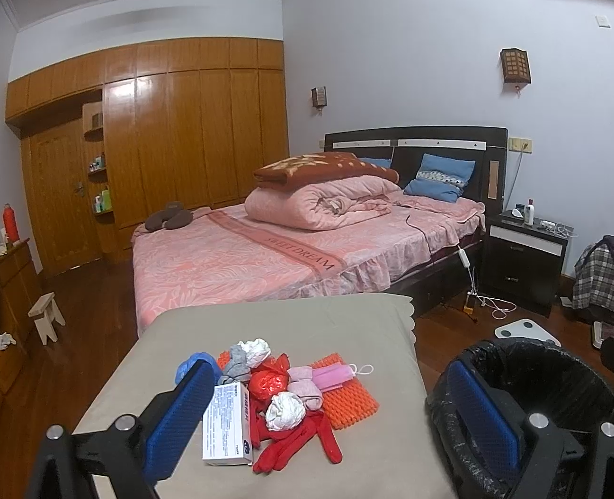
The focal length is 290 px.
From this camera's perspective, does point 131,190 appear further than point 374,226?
Yes

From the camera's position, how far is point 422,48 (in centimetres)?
179.1

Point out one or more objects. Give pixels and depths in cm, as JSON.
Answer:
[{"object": "pink bed", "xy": [283, 256], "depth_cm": 112.2}, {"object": "red rubber glove", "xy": [297, 442], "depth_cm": 29.3}, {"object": "pink face mask", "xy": [334, 376], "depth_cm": 37.5}, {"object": "orange knobbed mat", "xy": [349, 402], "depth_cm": 35.1}]

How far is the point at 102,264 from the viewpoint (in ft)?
9.441

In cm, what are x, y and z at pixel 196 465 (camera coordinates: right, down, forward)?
(-14.7, 26.3, 27.0)

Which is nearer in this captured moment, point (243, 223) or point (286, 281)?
point (286, 281)

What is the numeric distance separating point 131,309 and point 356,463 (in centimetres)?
213.7

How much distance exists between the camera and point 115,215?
274.3cm

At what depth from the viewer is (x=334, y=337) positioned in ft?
1.703

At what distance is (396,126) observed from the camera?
2249mm

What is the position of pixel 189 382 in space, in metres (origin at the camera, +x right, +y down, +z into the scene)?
(-0.043, 0.047, 0.090)

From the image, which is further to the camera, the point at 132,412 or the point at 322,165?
the point at 322,165

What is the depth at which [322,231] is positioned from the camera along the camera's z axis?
4.541 feet

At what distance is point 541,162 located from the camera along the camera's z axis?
1312 millimetres

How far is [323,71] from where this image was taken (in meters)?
2.825

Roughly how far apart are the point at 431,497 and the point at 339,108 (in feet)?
10.239

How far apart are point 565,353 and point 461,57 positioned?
2124 mm

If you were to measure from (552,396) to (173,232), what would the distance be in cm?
191.5
